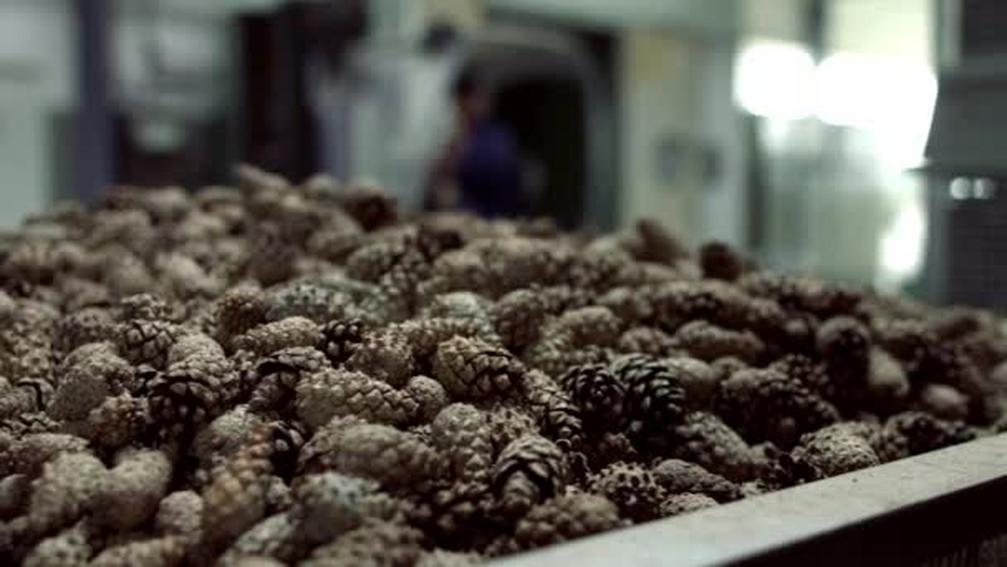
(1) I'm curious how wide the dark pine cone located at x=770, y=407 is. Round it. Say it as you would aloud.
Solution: Three centimetres
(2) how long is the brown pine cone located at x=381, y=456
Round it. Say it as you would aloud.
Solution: Five centimetres
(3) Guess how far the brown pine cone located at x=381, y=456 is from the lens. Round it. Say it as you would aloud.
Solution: Sixty-six centimetres
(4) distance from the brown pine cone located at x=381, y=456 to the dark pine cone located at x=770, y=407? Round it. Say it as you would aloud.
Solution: Eighteen centimetres
